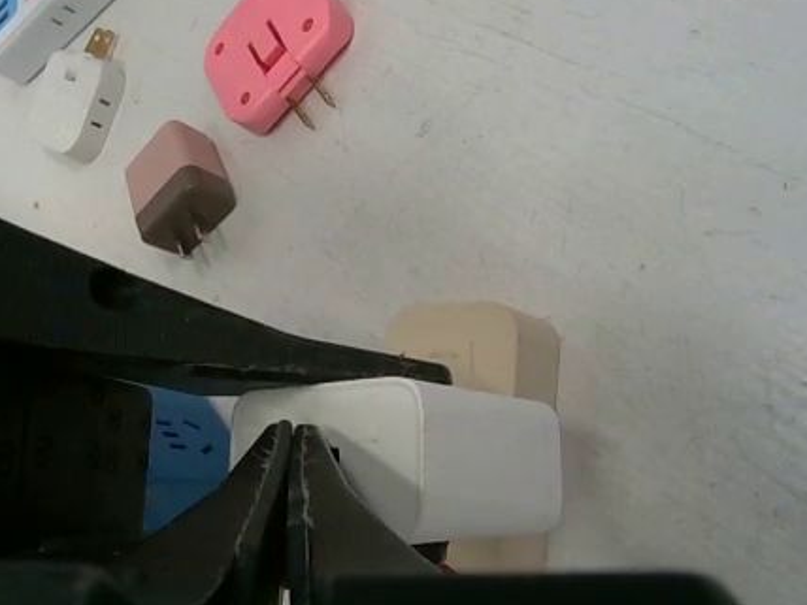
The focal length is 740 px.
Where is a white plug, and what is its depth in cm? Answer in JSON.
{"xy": [80, 93], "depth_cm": 40.3}
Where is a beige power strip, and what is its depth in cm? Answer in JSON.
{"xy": [498, 349], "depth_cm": 20.5}
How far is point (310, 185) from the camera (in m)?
0.30
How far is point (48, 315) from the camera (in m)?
0.13
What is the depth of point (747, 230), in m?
0.20
